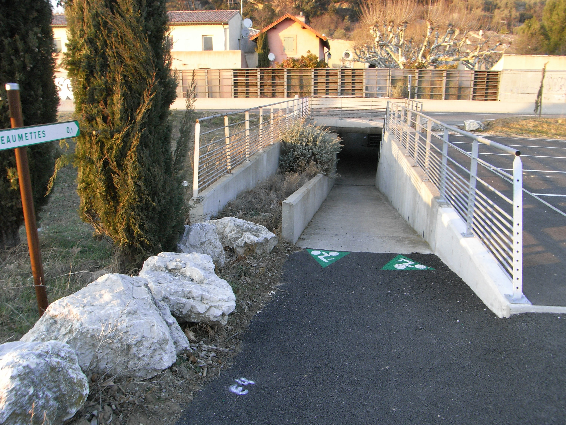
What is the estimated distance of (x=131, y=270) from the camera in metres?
4.96

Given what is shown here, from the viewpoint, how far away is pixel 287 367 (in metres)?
3.67

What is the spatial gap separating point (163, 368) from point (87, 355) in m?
0.54

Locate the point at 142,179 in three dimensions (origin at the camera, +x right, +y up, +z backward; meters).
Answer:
(-1.46, 0.34, -4.69)

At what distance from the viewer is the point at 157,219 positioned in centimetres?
493

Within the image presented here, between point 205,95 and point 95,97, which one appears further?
point 205,95

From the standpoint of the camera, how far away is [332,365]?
3682 millimetres

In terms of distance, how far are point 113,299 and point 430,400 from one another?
2384mm

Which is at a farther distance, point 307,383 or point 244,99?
point 244,99

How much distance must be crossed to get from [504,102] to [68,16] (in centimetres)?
3145

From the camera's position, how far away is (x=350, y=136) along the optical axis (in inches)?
1325

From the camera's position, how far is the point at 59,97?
17.0 feet

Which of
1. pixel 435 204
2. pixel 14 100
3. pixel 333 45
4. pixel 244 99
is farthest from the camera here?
pixel 333 45

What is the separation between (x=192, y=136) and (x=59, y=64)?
1069 centimetres

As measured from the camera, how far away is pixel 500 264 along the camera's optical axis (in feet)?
15.7

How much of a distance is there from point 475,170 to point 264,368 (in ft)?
10.7

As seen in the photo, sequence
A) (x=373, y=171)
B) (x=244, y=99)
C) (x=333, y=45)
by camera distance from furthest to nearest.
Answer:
1. (x=333, y=45)
2. (x=244, y=99)
3. (x=373, y=171)

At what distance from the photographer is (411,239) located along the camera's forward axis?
803 centimetres

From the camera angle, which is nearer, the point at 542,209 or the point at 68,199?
the point at 542,209

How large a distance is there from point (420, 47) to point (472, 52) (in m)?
4.34

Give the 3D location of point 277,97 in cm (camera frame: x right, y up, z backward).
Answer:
(-40, 844, -3315)

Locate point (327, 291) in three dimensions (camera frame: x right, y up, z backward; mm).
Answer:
(528, -930, -5320)

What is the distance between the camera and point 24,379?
7.96 feet
